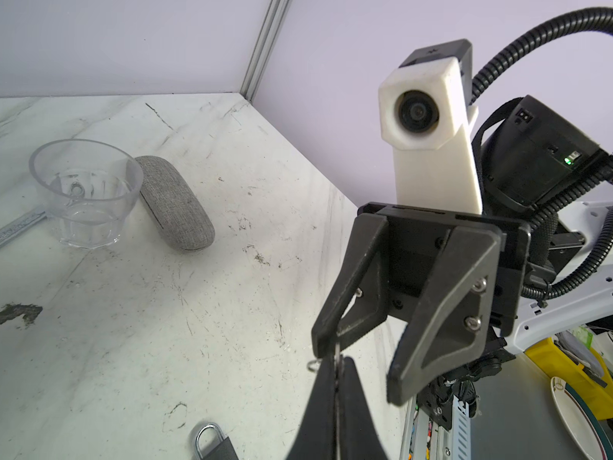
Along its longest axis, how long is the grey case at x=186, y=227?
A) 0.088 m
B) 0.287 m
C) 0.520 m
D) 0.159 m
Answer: D) 0.159 m
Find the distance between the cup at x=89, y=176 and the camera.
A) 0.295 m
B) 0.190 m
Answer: A) 0.295 m
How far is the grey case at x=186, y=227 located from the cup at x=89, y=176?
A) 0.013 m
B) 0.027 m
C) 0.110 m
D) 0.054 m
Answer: C) 0.110 m
